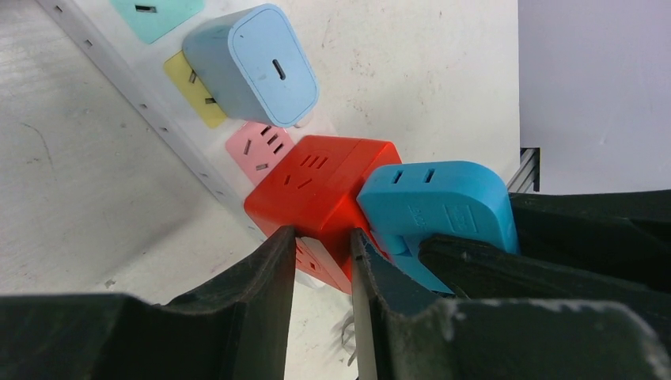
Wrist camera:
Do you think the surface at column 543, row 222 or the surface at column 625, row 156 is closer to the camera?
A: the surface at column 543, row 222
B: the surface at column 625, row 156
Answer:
A
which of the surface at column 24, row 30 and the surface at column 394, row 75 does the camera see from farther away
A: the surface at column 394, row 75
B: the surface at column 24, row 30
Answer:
A
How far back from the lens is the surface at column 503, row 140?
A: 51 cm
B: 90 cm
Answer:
A
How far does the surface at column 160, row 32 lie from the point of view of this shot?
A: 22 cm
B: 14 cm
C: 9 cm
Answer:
B
